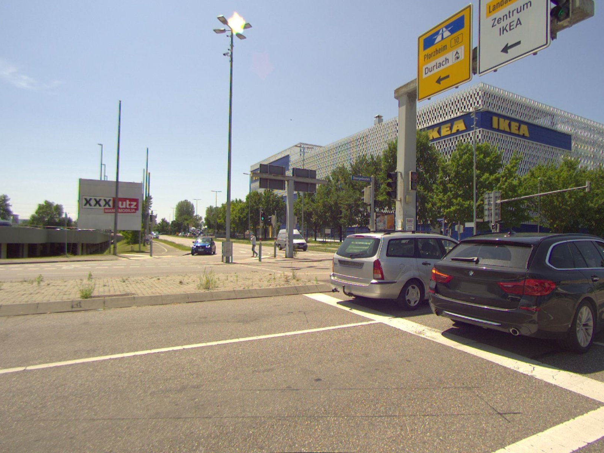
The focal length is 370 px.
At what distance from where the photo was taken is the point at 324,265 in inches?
289

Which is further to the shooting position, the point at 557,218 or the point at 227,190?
the point at 557,218

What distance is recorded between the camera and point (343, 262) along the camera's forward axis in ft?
22.9

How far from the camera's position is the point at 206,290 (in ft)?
26.2

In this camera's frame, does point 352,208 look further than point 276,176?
Yes

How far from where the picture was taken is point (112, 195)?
33964 millimetres

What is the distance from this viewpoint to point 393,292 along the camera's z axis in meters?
6.81

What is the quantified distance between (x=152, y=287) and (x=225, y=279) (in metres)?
1.91

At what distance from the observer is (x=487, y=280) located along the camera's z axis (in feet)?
14.6

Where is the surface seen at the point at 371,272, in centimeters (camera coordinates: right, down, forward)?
(127, 80, 667)

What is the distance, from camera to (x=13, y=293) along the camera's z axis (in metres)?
7.24

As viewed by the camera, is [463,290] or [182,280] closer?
[463,290]

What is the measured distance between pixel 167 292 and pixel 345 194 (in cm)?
6595

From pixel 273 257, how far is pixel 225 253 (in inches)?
139

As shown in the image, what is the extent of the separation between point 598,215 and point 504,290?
64.8 metres

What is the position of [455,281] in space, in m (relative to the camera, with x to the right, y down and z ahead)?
(1.94, 0.67, 4.61)

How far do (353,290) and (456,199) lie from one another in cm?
4791

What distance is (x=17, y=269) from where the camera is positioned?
16.0m

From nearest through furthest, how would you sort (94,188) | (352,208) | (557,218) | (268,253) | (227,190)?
(227,190) < (268,253) < (94,188) < (557,218) < (352,208)

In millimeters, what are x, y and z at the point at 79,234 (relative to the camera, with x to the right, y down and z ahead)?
(-23327, 817, 40033)

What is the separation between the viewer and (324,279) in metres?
7.28

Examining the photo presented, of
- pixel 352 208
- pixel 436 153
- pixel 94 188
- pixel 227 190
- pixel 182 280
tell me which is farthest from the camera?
pixel 352 208

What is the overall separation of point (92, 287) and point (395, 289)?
6.34 meters
